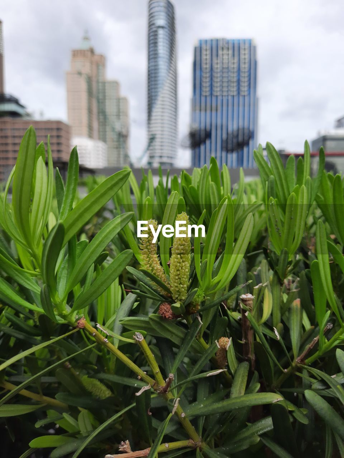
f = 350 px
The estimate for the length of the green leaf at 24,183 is 2 inches.
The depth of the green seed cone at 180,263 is 6 inches.
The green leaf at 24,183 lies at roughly 6 inches from the camera.
